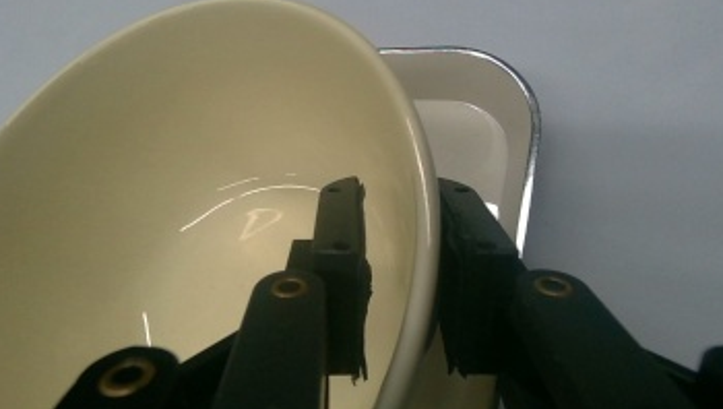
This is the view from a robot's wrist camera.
- camera to the surface at <155, 180> distance pls
Use mm. Number only.
= 138
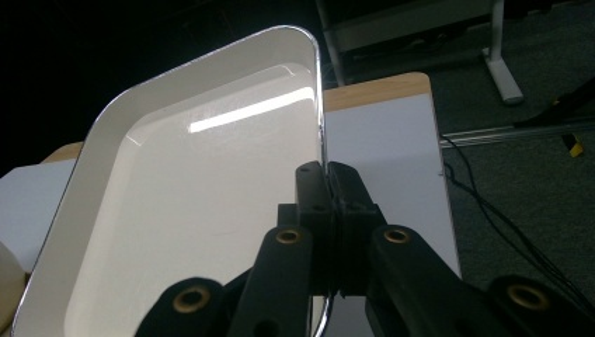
- camera to the surface at <490, 202> distance pls
Use mm. Number only.
= 970
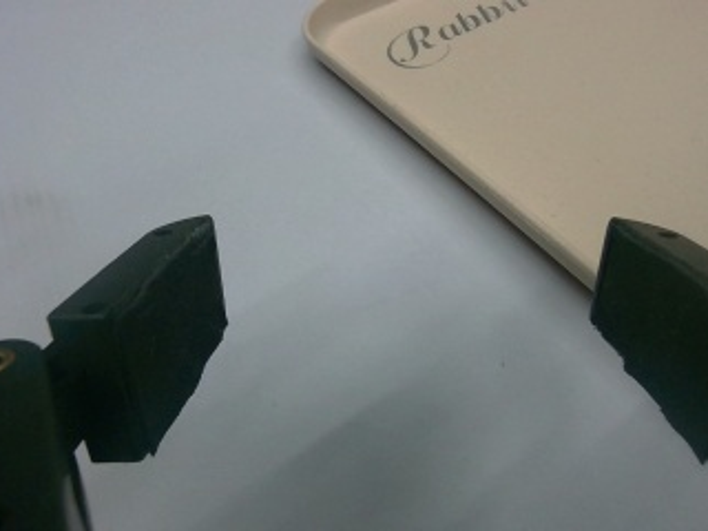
- camera to the surface at <335, 456> distance pls
Use mm. Number only.
= 124
